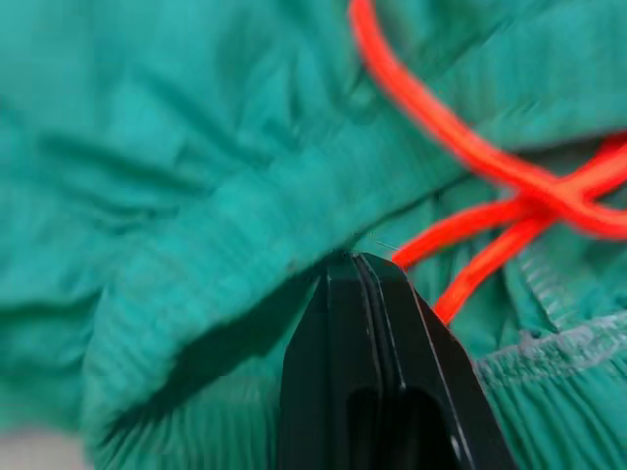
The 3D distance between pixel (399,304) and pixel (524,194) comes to 4.1 cm.
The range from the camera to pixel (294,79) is 9.4 cm.
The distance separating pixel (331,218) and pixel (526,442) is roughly 6.0 cm.
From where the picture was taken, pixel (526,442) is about 7.4 cm away.
